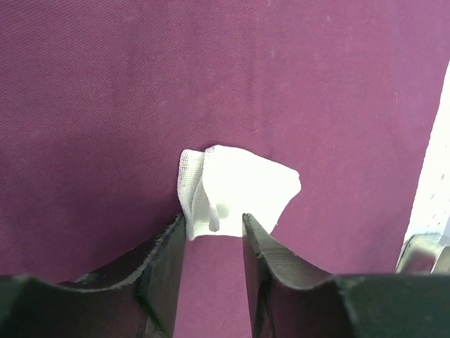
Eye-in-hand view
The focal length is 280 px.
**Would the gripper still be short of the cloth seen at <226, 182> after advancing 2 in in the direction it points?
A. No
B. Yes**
A. No

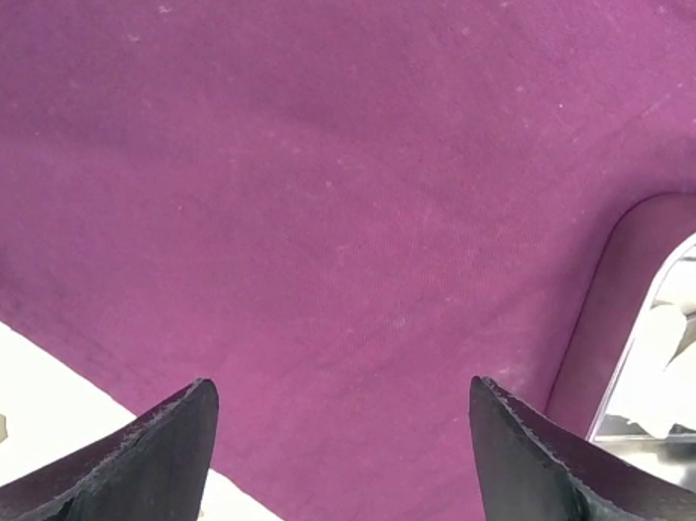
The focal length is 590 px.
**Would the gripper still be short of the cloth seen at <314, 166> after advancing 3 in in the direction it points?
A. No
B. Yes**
B. Yes

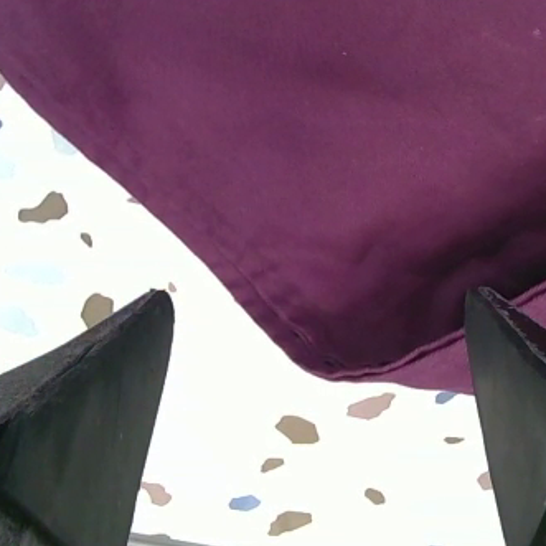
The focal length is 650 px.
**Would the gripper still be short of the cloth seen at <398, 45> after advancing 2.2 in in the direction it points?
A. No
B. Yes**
B. Yes

